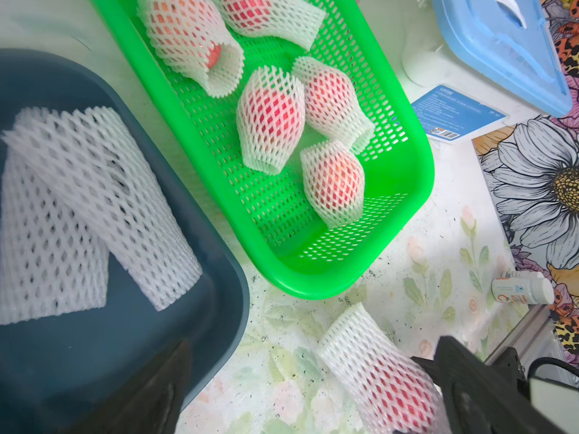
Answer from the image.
the green basket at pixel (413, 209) from gripper fingertips: 219 mm.
L/R of the wrapped apple w.r.t. gripper: Right.
the wrapped apple height off gripper centerline, wrist view: 127 mm down.
